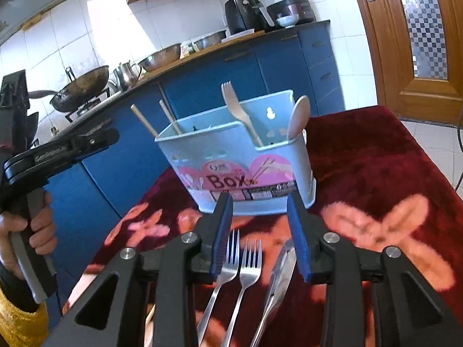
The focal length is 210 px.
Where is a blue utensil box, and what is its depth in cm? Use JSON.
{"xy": [216, 156], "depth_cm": 24.5}
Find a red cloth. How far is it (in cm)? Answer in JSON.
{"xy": [382, 194], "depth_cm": 23.5}
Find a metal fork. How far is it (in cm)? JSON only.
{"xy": [251, 263], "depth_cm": 20.7}
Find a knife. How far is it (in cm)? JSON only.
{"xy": [281, 274], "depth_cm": 18.5}
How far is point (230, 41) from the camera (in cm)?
82.3
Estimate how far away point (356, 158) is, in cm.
31.8
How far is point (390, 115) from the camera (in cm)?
38.8
